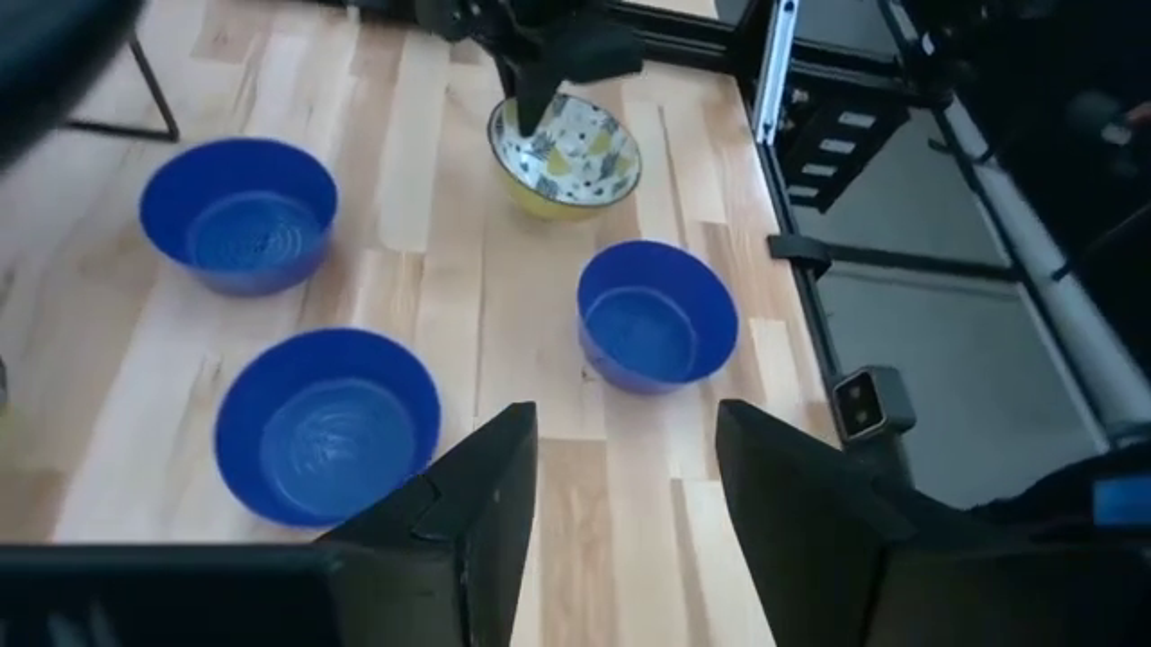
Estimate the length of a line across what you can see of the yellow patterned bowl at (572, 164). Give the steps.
Real span: about 11.3 cm
Edges: (500, 164), (637, 150)
Span in the image = sqrt((637 - 500)^2 + (164 - 150)^2) = 138 px
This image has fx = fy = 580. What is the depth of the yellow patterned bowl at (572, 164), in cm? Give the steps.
Distance = focal length * real span / span in the image = 580 * 11.3 / 138 = 47.5 cm
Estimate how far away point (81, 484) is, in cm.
32.4
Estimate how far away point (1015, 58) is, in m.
2.313
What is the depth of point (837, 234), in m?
1.968
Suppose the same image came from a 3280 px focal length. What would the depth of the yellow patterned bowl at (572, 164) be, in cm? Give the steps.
Distance = focal length * real span / span in the image = 3280 * 11.3 / 138 = 268.6 cm
